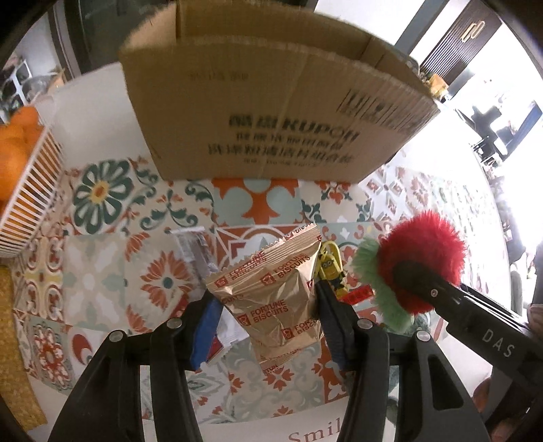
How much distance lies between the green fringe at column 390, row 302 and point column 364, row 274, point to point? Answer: 0.028 metres.
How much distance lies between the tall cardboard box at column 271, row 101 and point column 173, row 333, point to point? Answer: 0.134 metres.
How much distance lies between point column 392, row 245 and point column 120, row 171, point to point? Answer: 0.275 metres.
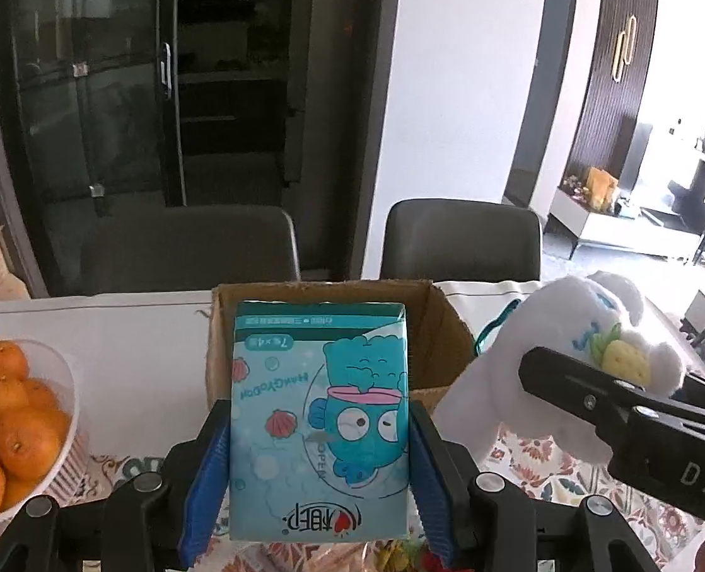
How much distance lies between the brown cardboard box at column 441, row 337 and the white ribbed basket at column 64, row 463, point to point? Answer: 0.408 metres.
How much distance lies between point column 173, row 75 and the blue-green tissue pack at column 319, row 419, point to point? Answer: 1.408 metres.
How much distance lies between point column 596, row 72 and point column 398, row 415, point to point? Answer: 2.996 metres.
